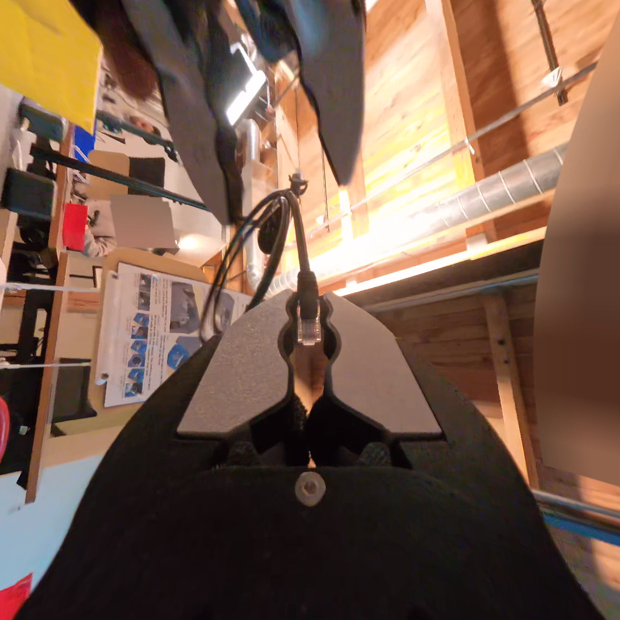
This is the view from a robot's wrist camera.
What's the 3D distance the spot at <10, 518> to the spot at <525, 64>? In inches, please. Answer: The vector from the spot at <10, 518> to the spot at <525, 64> has a length of 273 inches.
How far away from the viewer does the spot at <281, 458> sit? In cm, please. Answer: The spot at <281, 458> appears at a camera distance of 12 centimeters.
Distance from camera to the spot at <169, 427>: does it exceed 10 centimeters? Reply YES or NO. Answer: NO
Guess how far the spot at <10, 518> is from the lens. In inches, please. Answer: The distance from the camera to the spot at <10, 518> is 118 inches.
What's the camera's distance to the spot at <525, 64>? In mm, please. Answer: Looking through the camera, the spot at <525, 64> is about 2172 millimeters away.
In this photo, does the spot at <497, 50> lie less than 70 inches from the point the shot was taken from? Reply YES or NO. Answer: NO
